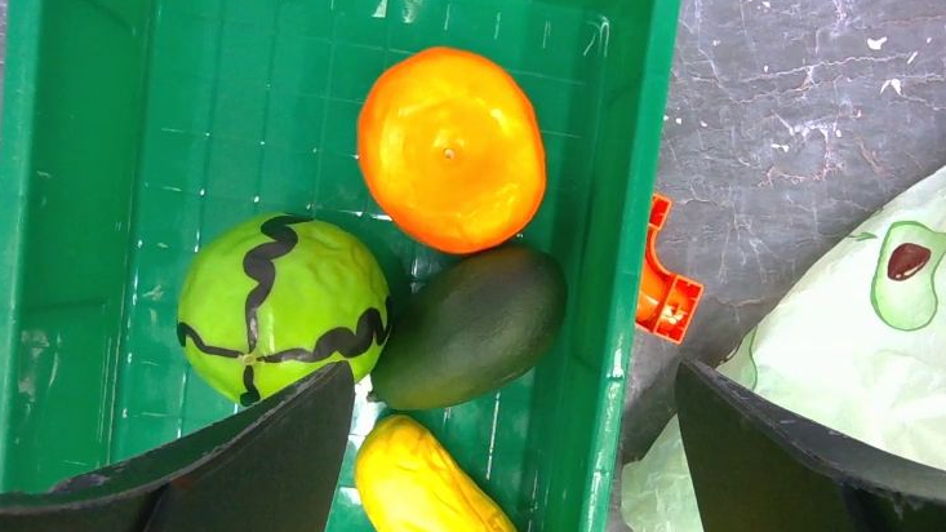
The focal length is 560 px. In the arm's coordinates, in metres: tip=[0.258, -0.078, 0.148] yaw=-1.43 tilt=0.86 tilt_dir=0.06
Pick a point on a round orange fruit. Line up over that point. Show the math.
Round orange fruit: pixel (449, 140)
Spot straight below the gripper: (496, 347)
Error right in the picture ≈ -0.020 m
Error up in the picture ≈ 0.083 m
Picture right, in the arm's axes = (cos(yaw), sin(yaw)) = (cos(-1.43), sin(-1.43)) = (0.140, -0.990)
Picture up, in the arm's axes = (-sin(yaw), cos(yaw)) = (0.990, 0.140)
Move = error right * picture right + error up * picture up = -0.020 * (0.140, -0.990) + 0.083 * (0.990, 0.140) = (0.079, 0.031) m
Target = tip + move = (0.258, -0.078) + (0.079, 0.031) = (0.337, -0.047) m
Length of the move = sqrt(0.079^2 + 0.031^2) = 0.085 m
Lined up already (within 0.02 m)? 0.085 >= 0.02, so no
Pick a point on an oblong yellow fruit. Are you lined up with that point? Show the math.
Oblong yellow fruit: pixel (445, 530)
Spot straight below the gripper: (496, 347)
Error right in the picture ≈ -0.023 m
Error up in the picture ≈ -0.081 m
Picture right, in the arm's axes = (cos(yaw), sin(yaw)) = (cos(-1.43), sin(-1.43)) = (0.140, -0.990)
Picture up, in the arm's axes = (-sin(yaw), cos(yaw)) = (0.990, 0.140)
Move = error right * picture right + error up * picture up = -0.023 * (0.140, -0.990) + (-0.081) * (0.990, 0.140) = (-0.083, 0.011) m
Target = tip + move = (0.258, -0.078) + (-0.083, 0.011) = (0.175, -0.067) m
Length of the move = sqrt((-0.083)^2 + 0.011^2) = 0.084 m
Lined up (within 0.02 m)? 0.084 >= 0.02, so no
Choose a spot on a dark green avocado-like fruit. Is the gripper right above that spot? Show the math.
Dark green avocado-like fruit: pixel (479, 320)
Spot straight below the gripper: (496, 347)
Error right in the picture ≈ -0.008 m
Error up in the picture ≈ 0.011 m
Picture right, in the arm's axes = (cos(yaw), sin(yaw)) = (cos(-1.43), sin(-1.43)) = (0.140, -0.990)
Picture up, in the arm's axes = (-sin(yaw), cos(yaw)) = (0.990, 0.140)
Move = error right * picture right + error up * picture up = -0.008 * (0.140, -0.990) + 0.011 * (0.990, 0.140) = (0.010, 0.009) m
Target = tip + move = (0.258, -0.078) + (0.010, 0.009) = (0.268, -0.069) m
Length of the move = sqrt(0.010^2 + 0.009^2) = 0.013 m
Lined up (within 0.02 m)? 0.013 < 0.02, so yes
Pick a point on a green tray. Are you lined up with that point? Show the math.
Green tray: pixel (183, 97)
Spot straight below the gripper: (496, 347)
Error right in the picture ≈ -0.145 m
Error up in the picture ≈ 0.115 m
Picture right, in the arm's axes = (cos(yaw), sin(yaw)) = (cos(-1.43), sin(-1.43)) = (0.140, -0.990)
Picture up, in the arm's axes = (-sin(yaw), cos(yaw)) = (0.990, 0.140)
Move = error right * picture right + error up * picture up = -0.145 * (0.140, -0.990) + 0.115 * (0.990, 0.140) = (0.094, 0.160) m
Target = tip + move = (0.258, -0.078) + (0.094, 0.160) = (0.352, 0.082) m
Length of the move = sqrt(0.094^2 + 0.160^2) = 0.186 m
Lined up (within 0.02 m)? 0.186 >= 0.02, so no
